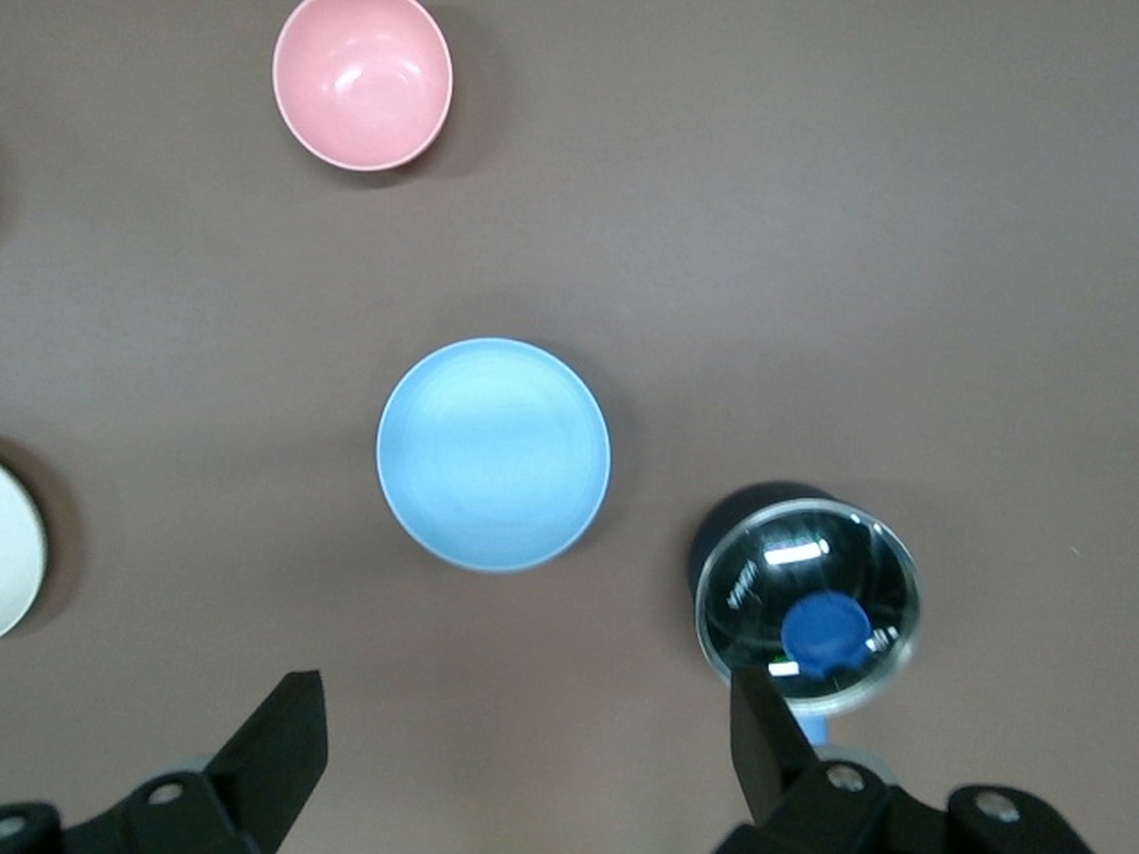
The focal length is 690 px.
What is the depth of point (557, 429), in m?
0.597
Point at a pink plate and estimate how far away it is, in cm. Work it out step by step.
Location: (362, 66)
Edge pixels: (274, 85), (451, 85)
Size in pixels = 451 - 274 = 177 px
True size ~ 13.7 cm
Distance = focal length * true size / size in pixels = 690 * 13.7 / 177 = 53.4 cm
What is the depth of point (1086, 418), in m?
0.576
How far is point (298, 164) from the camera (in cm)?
57.6
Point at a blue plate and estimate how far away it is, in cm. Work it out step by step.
Location: (492, 443)
Edge pixels: (493, 338), (493, 572)
Size in pixels = 572 - 338 = 234 px
True size ~ 20.2 cm
Distance = focal length * true size / size in pixels = 690 * 20.2 / 234 = 59.6 cm
